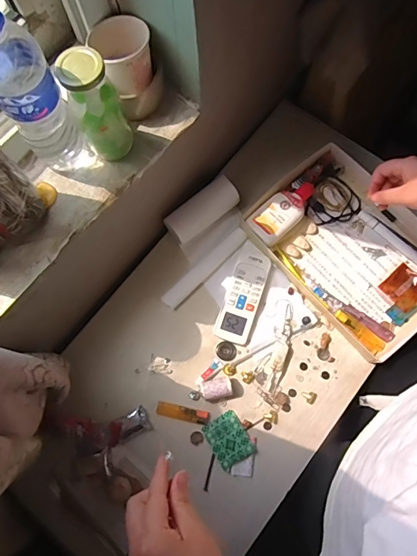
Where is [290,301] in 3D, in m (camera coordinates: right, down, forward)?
(0.131, 0.037, 0.671)

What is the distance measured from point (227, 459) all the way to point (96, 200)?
408mm

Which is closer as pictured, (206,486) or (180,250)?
(206,486)

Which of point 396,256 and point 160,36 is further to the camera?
point 396,256

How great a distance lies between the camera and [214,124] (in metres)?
0.744

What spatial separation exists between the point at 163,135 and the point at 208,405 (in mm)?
395

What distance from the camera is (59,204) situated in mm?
520

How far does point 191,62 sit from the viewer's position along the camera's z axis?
494 mm

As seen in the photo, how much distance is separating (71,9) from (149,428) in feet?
1.817

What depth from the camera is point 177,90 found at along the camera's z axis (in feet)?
1.813

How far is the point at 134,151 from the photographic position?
532 mm

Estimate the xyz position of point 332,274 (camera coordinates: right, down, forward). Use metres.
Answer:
(0.203, -0.006, 0.683)

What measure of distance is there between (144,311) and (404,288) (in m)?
0.415

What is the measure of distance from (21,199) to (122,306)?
0.242m

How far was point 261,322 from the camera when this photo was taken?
660mm

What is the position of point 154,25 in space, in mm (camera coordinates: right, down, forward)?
(-63, -294, 485)

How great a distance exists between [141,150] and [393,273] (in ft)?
1.451

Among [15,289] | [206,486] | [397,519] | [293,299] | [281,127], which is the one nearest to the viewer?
[397,519]

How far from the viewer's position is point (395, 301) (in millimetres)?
665

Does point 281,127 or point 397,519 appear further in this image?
point 281,127

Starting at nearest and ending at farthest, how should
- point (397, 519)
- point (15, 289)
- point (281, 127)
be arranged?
point (397, 519), point (15, 289), point (281, 127)

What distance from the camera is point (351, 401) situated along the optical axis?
0.640 metres

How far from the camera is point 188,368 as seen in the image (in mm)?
648
